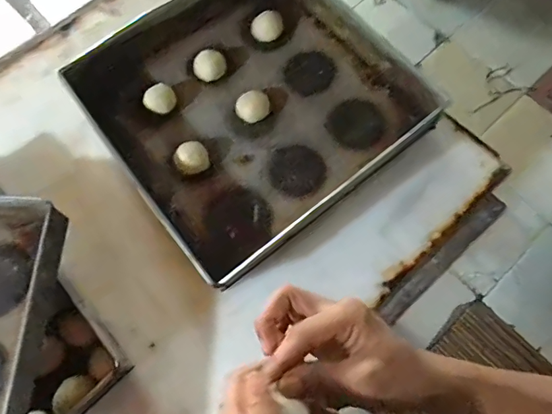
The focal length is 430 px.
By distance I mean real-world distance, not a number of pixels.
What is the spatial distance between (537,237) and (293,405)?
1492 millimetres

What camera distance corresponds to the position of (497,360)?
4.694 feet

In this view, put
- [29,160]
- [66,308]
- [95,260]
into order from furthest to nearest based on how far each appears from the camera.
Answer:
1. [29,160]
2. [95,260]
3. [66,308]

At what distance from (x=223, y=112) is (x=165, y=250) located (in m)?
0.244

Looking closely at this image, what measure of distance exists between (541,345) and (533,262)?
306 mm

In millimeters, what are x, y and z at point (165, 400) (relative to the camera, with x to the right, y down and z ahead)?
(-143, 250, 560)

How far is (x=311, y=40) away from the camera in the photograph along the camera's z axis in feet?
2.306

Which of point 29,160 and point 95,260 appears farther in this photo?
point 29,160

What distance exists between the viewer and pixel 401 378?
1.080ft

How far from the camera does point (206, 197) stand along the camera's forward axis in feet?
2.147

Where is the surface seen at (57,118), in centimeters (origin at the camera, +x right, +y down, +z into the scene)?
(-35.5, -14.4, 70.3)

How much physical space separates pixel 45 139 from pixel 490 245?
1434mm

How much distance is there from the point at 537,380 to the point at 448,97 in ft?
6.117

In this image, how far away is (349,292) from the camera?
1.967ft

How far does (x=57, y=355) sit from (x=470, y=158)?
0.638 m

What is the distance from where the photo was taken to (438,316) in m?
1.470

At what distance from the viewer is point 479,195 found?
0.646m

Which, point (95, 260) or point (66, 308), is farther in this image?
point (95, 260)

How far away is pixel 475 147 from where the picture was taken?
0.663m

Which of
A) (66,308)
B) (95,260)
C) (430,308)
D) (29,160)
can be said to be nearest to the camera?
(66,308)

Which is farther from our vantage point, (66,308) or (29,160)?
(29,160)

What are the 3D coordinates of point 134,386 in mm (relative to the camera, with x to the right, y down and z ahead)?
(-183, 232, 560)

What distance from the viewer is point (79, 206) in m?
0.610
